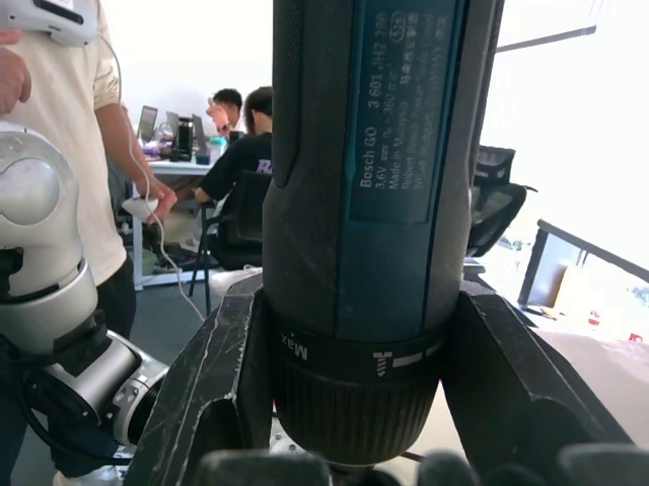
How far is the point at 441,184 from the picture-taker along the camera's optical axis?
0.063 meters

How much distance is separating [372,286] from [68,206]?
0.253 metres

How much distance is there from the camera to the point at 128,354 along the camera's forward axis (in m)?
0.305

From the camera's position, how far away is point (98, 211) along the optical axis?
82.6 centimetres

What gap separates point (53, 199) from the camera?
0.775ft

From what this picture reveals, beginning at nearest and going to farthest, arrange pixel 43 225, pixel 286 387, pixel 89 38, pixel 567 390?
pixel 567 390
pixel 286 387
pixel 43 225
pixel 89 38

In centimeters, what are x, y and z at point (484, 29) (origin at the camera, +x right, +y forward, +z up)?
(2.4, 5.9, 3.1)

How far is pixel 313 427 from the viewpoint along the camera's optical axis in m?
0.081

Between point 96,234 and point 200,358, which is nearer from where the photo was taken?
point 200,358

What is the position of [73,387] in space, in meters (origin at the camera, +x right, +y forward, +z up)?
(-0.176, 0.275, -0.103)

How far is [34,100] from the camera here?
0.664 metres

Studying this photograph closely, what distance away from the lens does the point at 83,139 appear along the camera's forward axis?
77.1 cm

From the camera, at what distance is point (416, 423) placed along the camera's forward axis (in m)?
0.084

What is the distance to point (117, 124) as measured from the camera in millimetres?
888

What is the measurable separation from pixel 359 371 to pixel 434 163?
3.8 cm

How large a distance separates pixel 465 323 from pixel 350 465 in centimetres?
3.9

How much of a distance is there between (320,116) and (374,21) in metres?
0.015

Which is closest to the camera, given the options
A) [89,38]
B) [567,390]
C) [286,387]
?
[567,390]

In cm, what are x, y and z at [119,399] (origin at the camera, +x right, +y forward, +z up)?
(-15.1, 28.8, -11.7)

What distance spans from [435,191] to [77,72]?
88.0 centimetres

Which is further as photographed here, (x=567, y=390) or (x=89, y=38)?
(x=89, y=38)

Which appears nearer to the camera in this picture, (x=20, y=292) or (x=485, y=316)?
(x=485, y=316)

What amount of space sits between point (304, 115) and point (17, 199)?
22.9 cm
